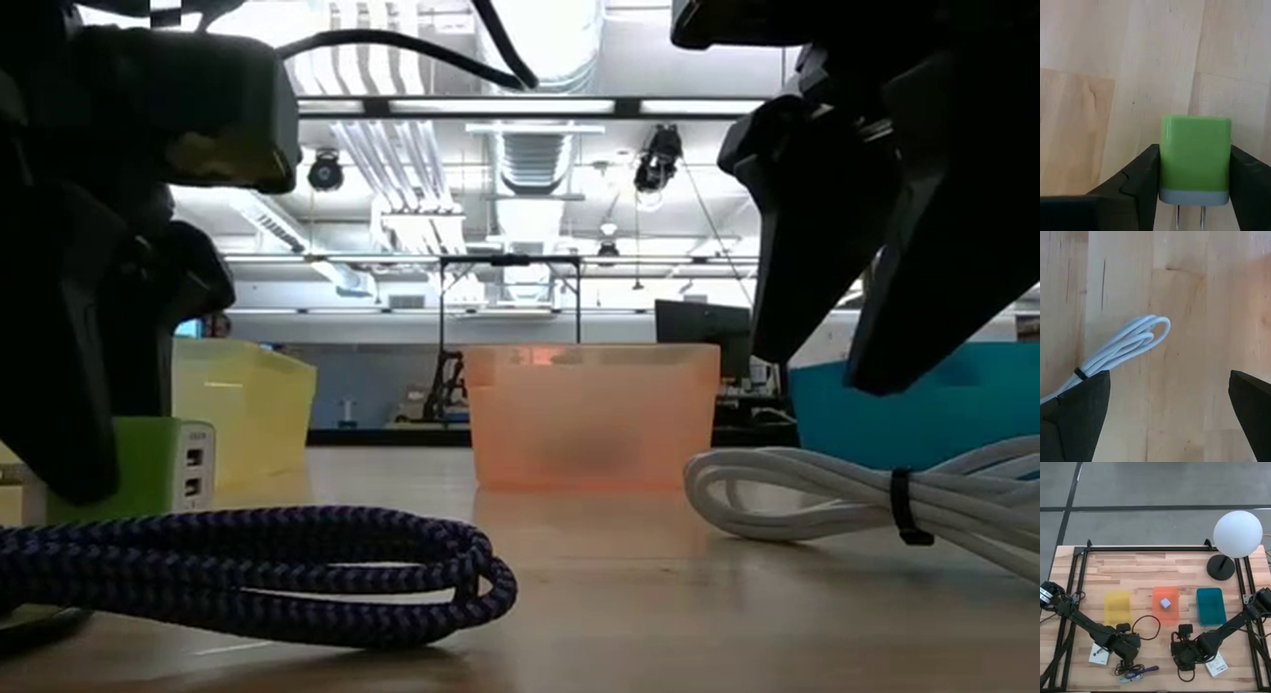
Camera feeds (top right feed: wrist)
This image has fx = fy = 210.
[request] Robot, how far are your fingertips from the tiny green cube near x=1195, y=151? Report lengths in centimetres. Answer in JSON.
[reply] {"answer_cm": 2.1}
